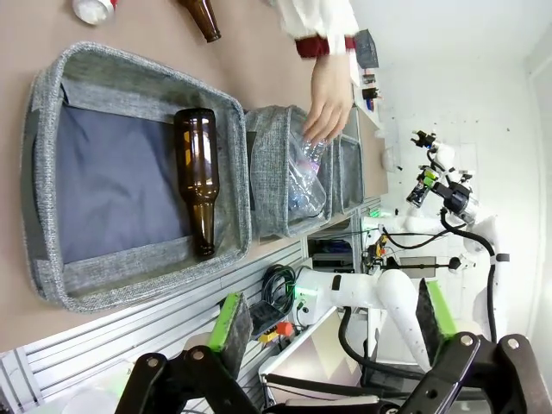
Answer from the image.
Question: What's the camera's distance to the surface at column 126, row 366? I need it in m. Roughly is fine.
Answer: Roughly 0.5 meters.

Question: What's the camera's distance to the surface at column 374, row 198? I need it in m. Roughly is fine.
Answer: Roughly 2.2 meters.

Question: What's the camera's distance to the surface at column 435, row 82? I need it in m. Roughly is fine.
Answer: Roughly 2.9 meters.

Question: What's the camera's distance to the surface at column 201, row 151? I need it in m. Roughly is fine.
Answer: Roughly 0.4 meters.

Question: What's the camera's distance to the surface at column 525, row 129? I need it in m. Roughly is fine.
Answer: Roughly 2.5 meters.

